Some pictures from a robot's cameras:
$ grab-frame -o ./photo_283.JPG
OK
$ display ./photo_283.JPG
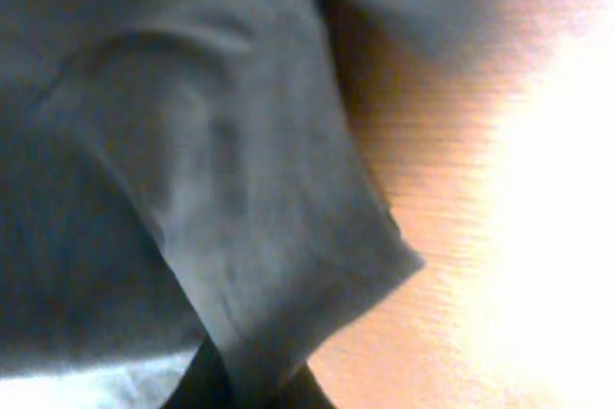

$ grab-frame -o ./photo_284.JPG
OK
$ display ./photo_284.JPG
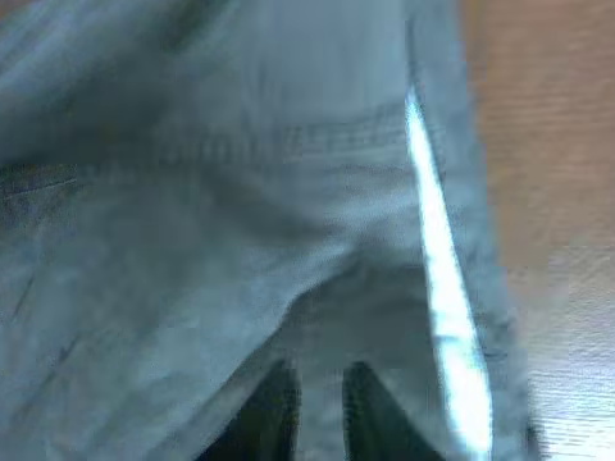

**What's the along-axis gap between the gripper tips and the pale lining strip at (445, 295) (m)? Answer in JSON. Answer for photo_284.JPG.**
{"value_m": 0.08}

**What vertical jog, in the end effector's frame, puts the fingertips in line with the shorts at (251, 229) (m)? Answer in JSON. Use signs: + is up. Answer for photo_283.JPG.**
{"up_m": 0.02}

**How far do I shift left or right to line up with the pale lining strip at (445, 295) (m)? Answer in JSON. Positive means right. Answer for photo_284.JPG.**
{"right_m": 0.05}

